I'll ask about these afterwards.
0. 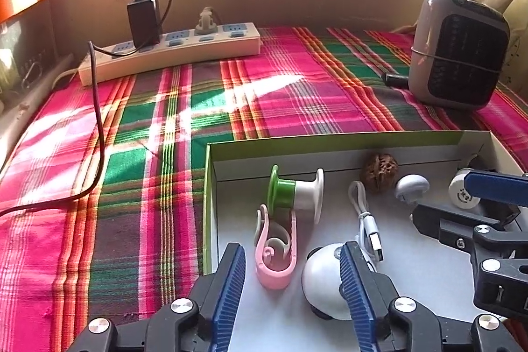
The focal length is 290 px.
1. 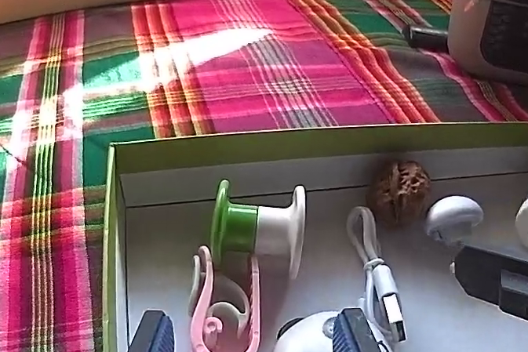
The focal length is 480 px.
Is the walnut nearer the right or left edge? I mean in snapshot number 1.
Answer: right
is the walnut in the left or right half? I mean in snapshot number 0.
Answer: right
